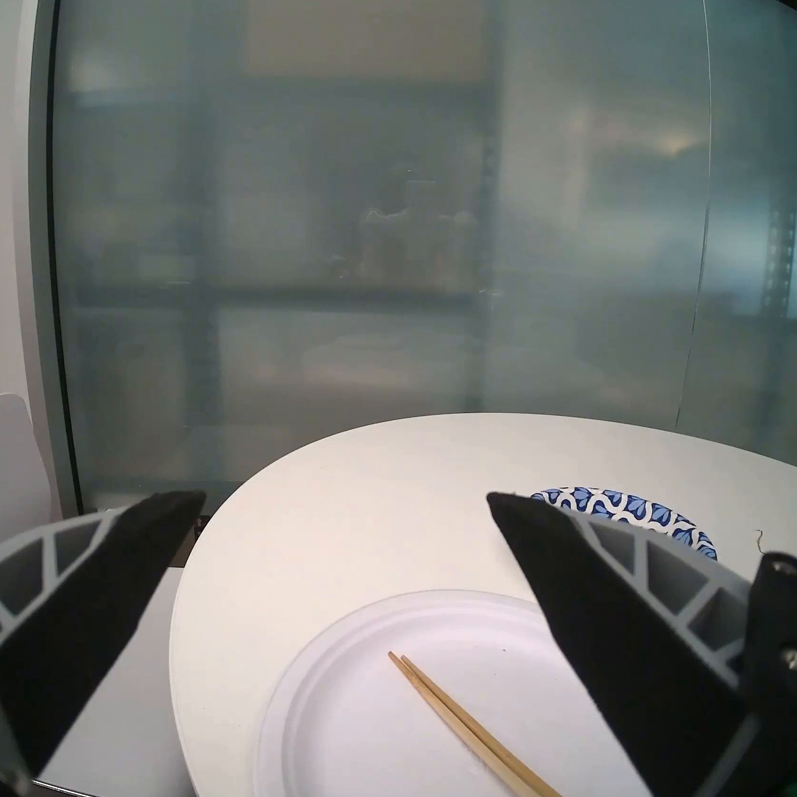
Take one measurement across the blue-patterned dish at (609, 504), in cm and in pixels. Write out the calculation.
Physical span ≈ 15.3 cm
Opposite edges: (557, 488), (709, 539)
Span in the image = √((709 − 557)² + (539 − 488)²) = 160 px
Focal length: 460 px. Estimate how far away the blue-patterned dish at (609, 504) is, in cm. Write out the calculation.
Depth = focal length × physical span ÷ span in the image = 460 × 15.3 ÷ 160 = 44.0 cm
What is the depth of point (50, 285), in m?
0.900
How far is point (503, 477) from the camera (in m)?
0.613
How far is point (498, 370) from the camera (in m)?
0.962
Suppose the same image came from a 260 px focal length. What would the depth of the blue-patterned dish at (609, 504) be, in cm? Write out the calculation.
Depth = focal length × physical span ÷ span in the image = 260 × 15.3 ÷ 160 = 24.9 cm
